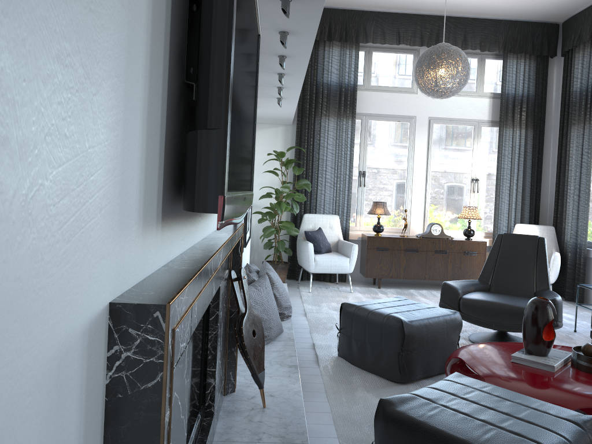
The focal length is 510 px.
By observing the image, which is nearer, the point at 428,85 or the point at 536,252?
the point at 536,252

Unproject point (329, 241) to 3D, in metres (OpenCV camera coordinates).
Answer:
(0.39, 0.47, 6.05)

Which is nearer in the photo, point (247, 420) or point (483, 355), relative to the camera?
point (247, 420)

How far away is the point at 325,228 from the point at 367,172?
0.92 m

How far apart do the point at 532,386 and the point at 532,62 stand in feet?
16.9

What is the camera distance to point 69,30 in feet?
1.66

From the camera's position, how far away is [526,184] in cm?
627

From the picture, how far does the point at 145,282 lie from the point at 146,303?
0.15m

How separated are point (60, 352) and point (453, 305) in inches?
144

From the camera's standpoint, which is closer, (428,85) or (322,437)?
(322,437)

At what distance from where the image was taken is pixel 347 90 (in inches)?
243

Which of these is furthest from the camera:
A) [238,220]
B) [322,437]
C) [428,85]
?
[428,85]

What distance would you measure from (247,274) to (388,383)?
3.60 feet

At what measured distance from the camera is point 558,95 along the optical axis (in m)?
6.43

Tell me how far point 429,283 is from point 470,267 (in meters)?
0.65

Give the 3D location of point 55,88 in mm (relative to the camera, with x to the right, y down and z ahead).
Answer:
(-226, -106, 482)

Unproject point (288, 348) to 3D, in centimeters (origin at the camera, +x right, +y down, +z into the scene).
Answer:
(-4, 87, 301)

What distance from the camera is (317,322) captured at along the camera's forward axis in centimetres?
425

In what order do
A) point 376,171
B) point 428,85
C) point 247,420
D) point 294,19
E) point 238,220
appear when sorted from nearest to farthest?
point 238,220, point 247,420, point 294,19, point 428,85, point 376,171

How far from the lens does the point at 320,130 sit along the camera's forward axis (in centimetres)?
623

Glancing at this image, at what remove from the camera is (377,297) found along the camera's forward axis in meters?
5.40

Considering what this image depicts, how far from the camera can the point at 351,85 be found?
20.4 ft

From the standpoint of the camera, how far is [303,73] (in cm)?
352
